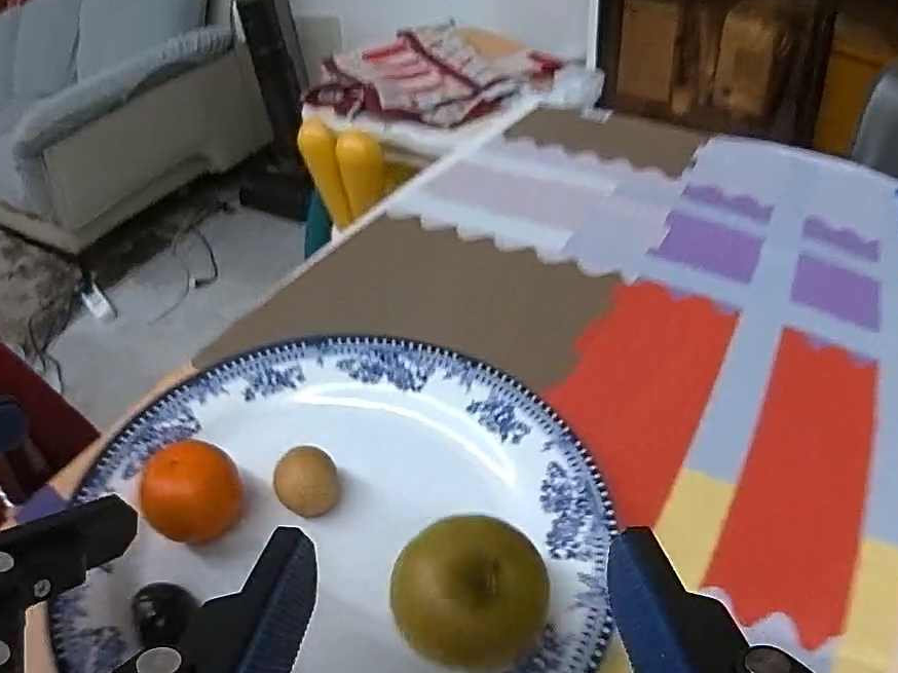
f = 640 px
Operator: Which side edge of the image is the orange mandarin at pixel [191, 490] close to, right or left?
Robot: Left.
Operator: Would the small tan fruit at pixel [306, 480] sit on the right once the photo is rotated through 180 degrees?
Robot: Yes.
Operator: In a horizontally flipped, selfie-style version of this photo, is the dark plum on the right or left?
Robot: Right.
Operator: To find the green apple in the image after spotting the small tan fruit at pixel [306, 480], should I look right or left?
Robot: Right.
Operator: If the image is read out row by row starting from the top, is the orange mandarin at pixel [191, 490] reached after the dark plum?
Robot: No.
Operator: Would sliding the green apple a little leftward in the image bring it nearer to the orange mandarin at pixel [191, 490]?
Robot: Yes.
